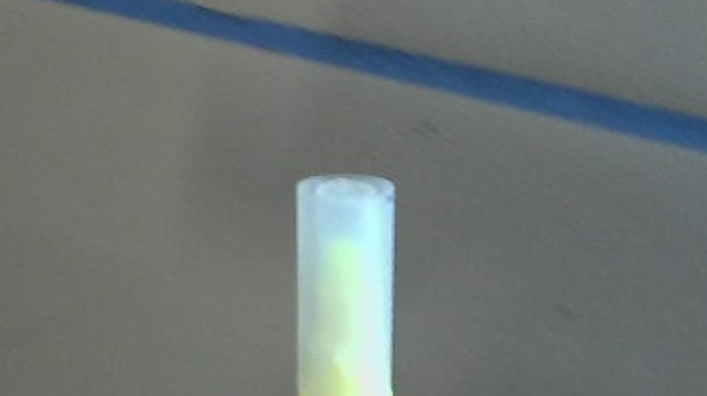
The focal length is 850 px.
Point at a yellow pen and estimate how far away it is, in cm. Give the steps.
Pixel: (342, 389)
Edge pixels: (298, 354), (392, 354)
Apparent size = 392 - 298 = 94 px
Physical size ≈ 1.5 cm
Distance from the camera = focal length × physical size / apparent size = 850 × 1.5 / 94 = 13.6 cm
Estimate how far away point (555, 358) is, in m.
0.249
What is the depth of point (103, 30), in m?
0.285
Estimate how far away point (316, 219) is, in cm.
13.4
